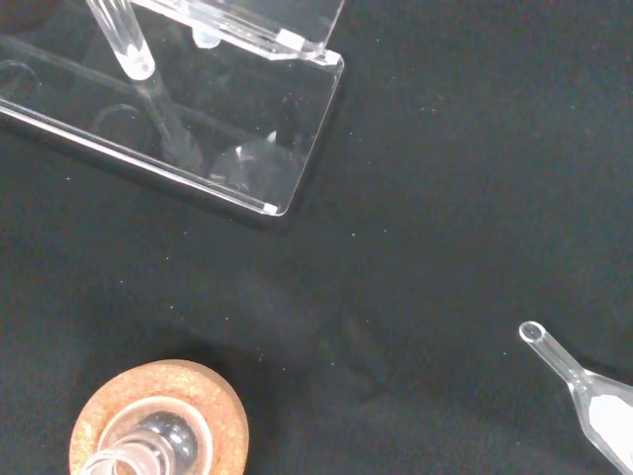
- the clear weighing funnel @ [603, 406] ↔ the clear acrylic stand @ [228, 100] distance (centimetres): 24.8
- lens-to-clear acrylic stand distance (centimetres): 32.2
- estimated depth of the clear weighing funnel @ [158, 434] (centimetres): 24.7
